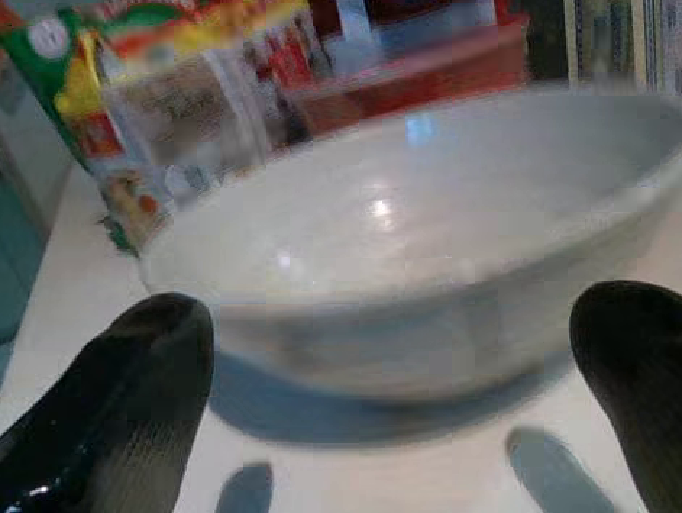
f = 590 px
point [469, 344] observed depth: 124 mm
which farther point [229, 510] vs point [529, 216]: point [529, 216]
depth of point [135, 28]: 392 mm
farther from viewpoint point [396, 161] vs point [630, 206]: point [396, 161]
